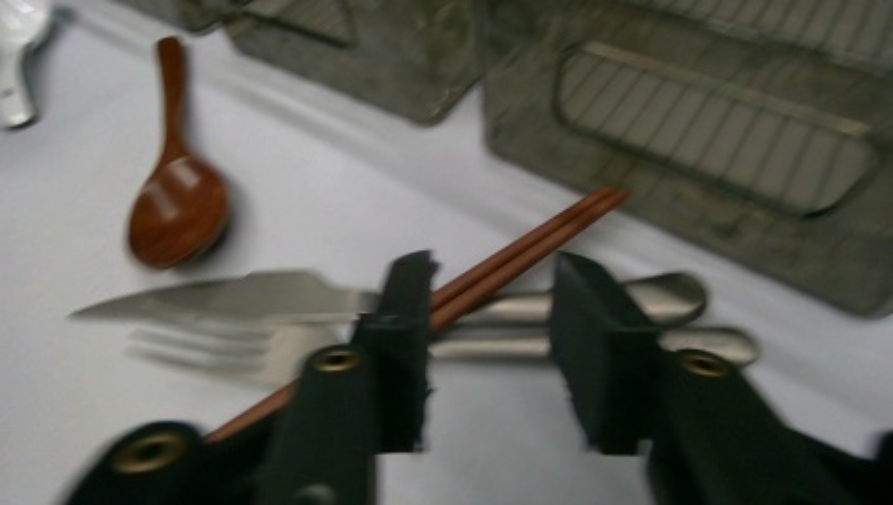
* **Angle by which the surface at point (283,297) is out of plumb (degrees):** 89 degrees
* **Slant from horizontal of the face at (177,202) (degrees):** 9 degrees
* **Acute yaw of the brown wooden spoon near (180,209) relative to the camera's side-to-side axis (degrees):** 73 degrees
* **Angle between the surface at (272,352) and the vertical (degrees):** 85 degrees
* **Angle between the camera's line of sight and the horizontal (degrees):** 57 degrees
